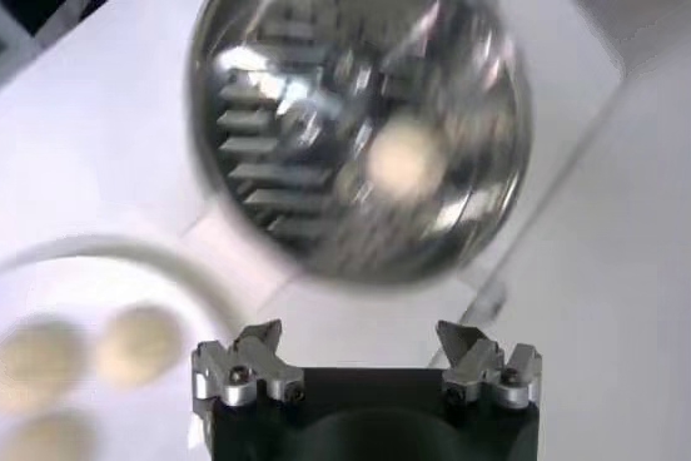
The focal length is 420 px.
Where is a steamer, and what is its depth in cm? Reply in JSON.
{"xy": [301, 139], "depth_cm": 37.6}
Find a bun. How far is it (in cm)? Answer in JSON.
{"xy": [402, 155], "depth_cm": 39.5}
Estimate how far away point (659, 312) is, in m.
0.72
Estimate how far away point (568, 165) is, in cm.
66.9
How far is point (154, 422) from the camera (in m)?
0.46
